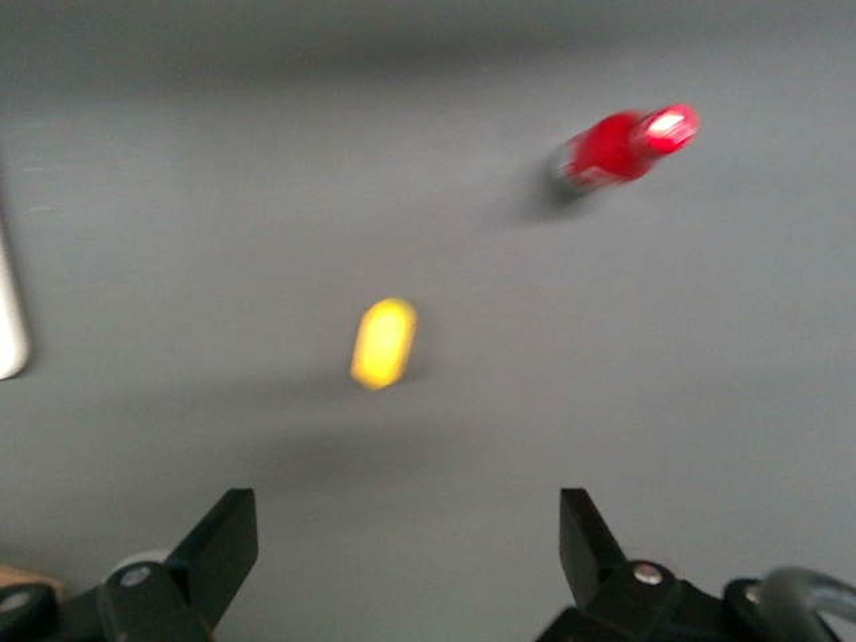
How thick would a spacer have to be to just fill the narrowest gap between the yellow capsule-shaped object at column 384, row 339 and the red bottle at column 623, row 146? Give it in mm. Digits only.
179
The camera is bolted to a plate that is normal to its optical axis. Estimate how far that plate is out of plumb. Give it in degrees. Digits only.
80
